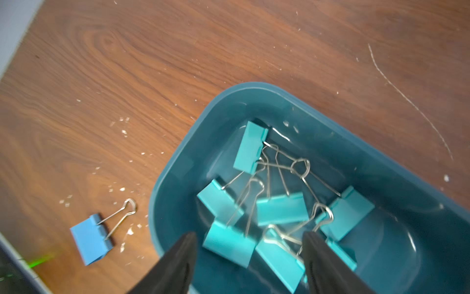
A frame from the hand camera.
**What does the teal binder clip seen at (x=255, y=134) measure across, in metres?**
Close to 0.025 m.

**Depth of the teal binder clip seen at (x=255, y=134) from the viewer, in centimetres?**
Approximately 18.4 cm.

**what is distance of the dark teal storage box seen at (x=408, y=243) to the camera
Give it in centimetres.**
Around 15.8 cm.

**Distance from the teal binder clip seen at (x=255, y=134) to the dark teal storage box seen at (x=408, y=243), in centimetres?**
Estimated: 17.8 cm.

